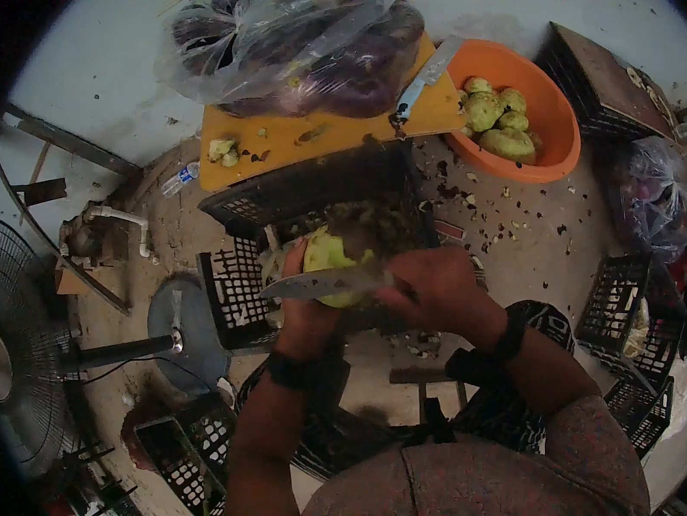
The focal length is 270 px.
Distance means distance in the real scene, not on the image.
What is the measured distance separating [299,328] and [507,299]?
0.654 meters

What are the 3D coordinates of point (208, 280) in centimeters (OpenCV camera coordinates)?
(-30.4, 4.7, 53.6)

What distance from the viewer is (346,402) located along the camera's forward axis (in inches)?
28.29

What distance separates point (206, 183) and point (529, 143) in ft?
2.750

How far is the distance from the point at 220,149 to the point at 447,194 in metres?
0.617

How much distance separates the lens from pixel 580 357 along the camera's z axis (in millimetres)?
563

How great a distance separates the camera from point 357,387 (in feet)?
2.329

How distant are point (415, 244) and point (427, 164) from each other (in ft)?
0.860

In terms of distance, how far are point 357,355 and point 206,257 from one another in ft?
1.600

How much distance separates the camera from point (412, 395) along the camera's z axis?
25.90 inches

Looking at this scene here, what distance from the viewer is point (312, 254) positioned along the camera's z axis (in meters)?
0.257

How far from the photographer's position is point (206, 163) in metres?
0.523

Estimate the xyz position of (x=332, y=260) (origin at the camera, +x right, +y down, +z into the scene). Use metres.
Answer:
(-0.010, 0.002, 0.243)

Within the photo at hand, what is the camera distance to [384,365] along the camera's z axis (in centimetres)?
69.6

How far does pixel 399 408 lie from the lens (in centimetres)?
65.9

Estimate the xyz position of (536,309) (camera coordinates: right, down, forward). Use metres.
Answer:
(0.264, 0.068, 0.286)

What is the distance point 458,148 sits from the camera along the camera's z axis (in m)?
0.729
